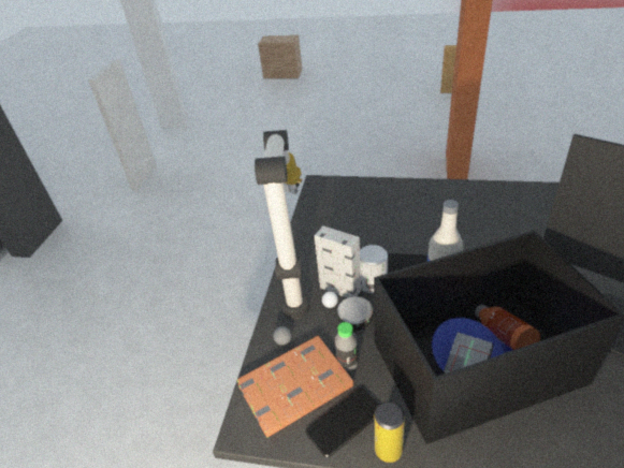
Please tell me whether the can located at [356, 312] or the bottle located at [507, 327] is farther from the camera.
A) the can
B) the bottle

A

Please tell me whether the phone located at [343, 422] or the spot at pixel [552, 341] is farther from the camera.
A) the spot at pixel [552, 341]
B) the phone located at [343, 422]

B

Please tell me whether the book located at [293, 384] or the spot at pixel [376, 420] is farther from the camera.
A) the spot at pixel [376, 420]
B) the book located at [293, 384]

B

